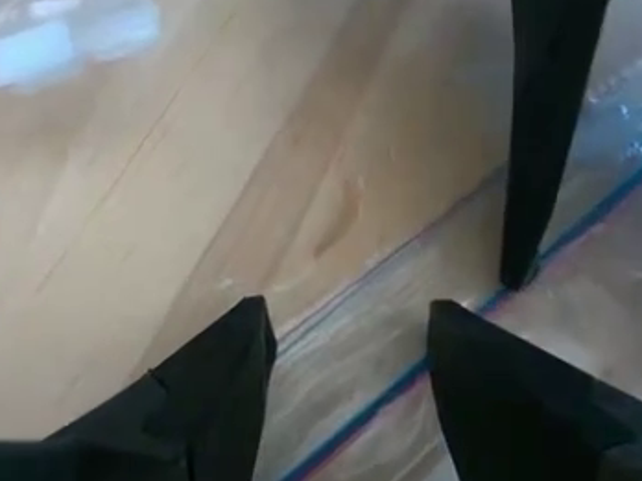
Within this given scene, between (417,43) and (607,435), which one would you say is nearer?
(607,435)

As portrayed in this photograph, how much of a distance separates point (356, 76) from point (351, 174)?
0.082 ft

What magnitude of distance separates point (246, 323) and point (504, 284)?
6.4 centimetres

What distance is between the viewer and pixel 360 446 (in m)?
0.118

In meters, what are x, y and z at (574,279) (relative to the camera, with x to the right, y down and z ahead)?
(0.056, 0.009, 0.137)

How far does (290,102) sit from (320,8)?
2.7 centimetres

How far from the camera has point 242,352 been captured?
8.5 cm

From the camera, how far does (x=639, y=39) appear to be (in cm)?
15.8

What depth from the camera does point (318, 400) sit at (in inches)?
4.67

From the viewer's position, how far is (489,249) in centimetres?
13.5

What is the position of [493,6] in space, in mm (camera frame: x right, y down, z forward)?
(43, -59, 152)

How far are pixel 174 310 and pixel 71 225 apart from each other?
2.8cm

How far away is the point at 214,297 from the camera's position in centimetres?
12.1

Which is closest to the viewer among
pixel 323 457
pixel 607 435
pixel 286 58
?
pixel 607 435

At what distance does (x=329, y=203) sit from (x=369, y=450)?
0.169 feet

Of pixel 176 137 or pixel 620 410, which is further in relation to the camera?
pixel 176 137

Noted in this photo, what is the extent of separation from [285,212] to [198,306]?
2.7cm

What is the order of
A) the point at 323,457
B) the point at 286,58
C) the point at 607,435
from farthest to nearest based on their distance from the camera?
the point at 286,58, the point at 323,457, the point at 607,435

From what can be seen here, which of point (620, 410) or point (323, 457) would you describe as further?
point (323, 457)

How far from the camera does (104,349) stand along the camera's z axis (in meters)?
0.114

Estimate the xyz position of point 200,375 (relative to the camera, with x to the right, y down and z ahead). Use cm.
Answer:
(-1.5, 1.7, 7.5)

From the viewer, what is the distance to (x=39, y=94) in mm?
127

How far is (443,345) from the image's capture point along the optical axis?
0.091 m
